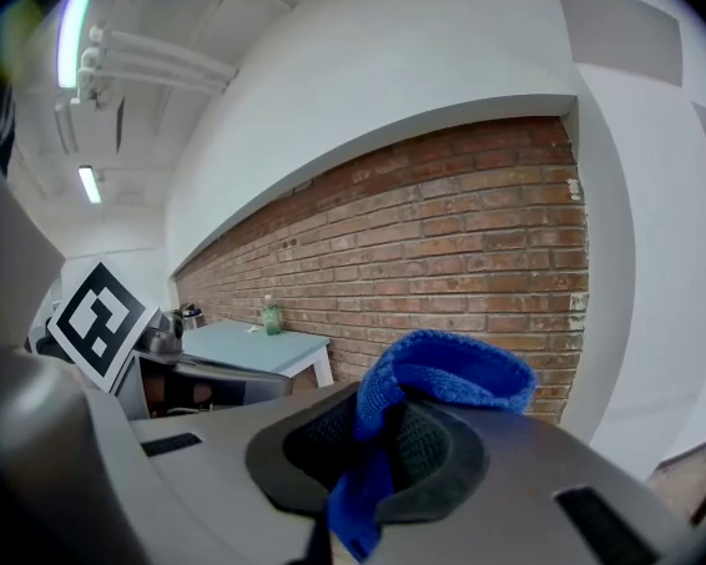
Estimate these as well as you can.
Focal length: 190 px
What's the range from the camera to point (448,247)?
Close to 512 mm.
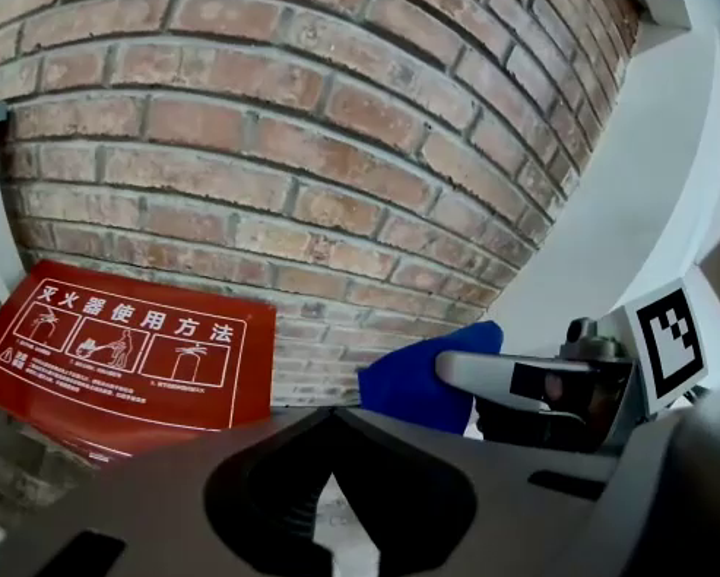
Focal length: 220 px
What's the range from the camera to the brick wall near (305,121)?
Close to 201 mm.
